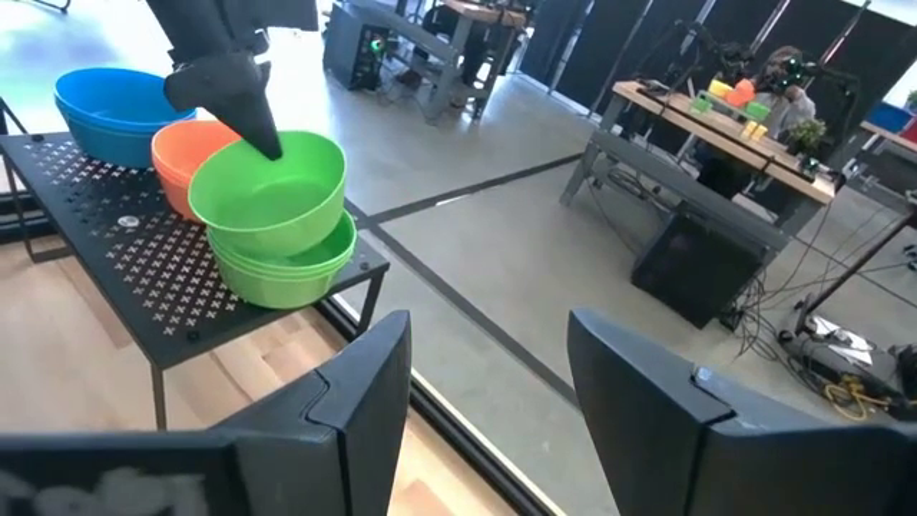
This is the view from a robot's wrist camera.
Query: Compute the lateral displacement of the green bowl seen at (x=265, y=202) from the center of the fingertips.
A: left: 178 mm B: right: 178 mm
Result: A
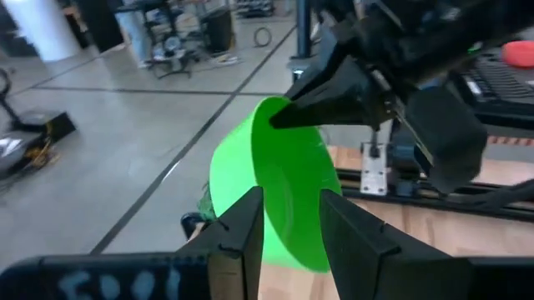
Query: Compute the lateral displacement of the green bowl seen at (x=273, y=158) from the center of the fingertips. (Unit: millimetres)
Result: Left: 7 mm.
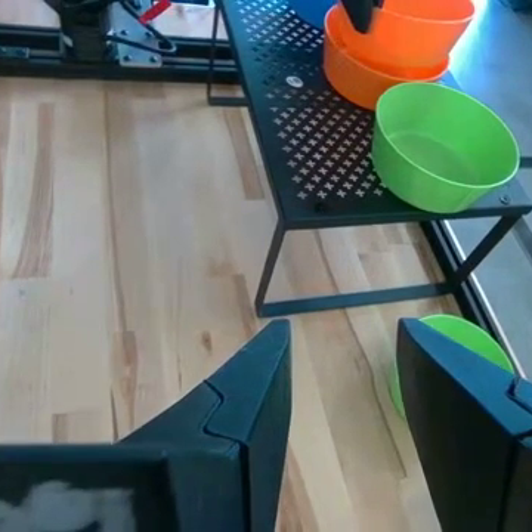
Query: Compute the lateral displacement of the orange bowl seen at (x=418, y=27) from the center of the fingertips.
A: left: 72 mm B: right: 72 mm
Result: B
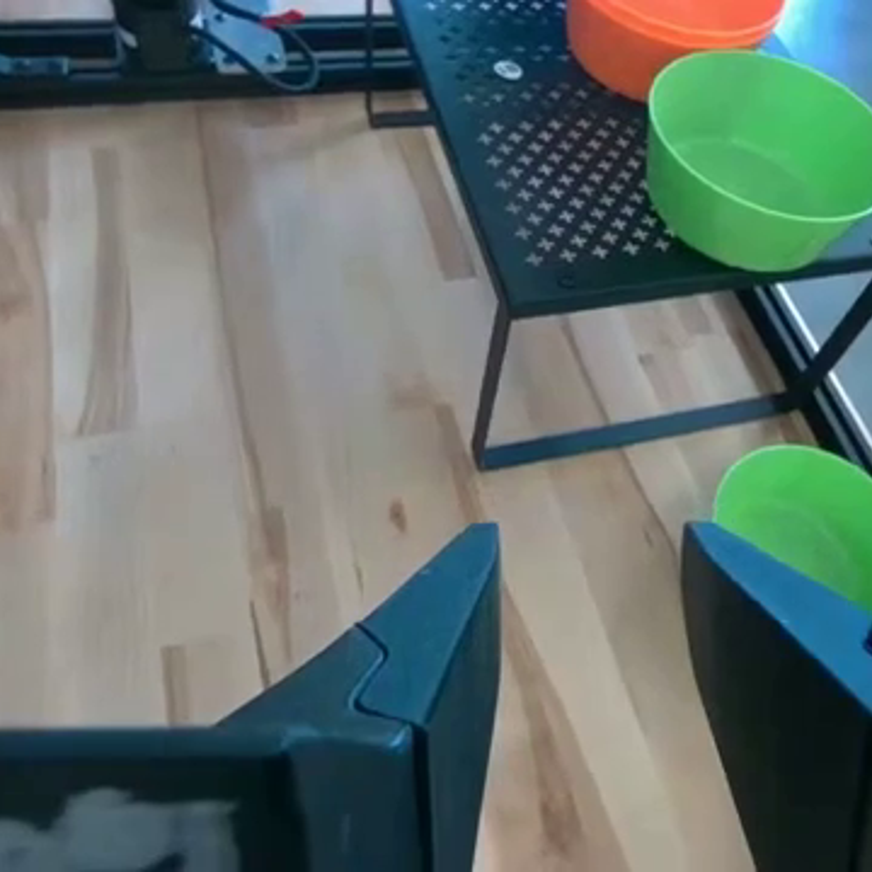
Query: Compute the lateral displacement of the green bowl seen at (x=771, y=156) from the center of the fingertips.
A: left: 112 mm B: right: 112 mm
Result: B
